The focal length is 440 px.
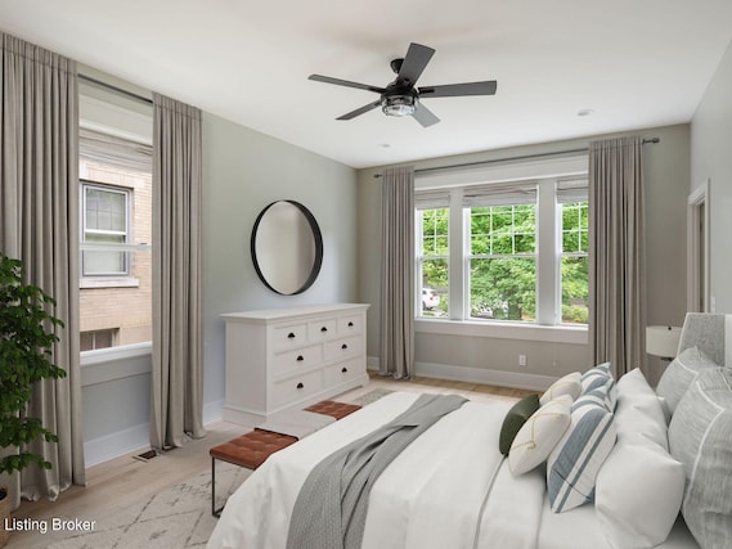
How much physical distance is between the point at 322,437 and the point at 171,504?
118 cm

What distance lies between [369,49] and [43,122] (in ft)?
6.76

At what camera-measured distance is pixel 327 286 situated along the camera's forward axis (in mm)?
5503

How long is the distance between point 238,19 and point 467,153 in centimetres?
342

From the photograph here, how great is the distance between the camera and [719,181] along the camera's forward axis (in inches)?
113

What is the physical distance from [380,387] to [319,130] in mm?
2887

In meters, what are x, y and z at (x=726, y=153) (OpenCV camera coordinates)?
(2.20, -0.74, 2.71)

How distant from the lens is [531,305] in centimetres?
514

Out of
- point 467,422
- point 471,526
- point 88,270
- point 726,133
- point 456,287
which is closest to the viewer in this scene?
point 471,526

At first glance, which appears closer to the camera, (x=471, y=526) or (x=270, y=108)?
(x=471, y=526)

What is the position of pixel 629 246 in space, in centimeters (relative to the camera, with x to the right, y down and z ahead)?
(256, -28, 430)

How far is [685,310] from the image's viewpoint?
419 centimetres

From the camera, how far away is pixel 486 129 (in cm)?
435

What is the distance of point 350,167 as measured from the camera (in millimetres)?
5945

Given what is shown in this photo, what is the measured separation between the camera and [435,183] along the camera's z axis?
550 centimetres

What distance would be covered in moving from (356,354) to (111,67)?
3506 millimetres

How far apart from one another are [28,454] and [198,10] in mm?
2468

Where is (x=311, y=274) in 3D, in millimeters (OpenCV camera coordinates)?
(-634, -1, 5183)

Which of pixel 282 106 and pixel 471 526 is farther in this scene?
pixel 282 106

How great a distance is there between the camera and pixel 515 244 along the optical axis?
17.1 feet

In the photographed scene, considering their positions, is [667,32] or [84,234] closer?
[667,32]

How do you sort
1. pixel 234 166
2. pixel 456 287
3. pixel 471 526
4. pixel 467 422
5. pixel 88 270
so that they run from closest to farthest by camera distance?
1. pixel 471 526
2. pixel 467 422
3. pixel 88 270
4. pixel 234 166
5. pixel 456 287

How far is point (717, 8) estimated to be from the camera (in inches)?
91.2
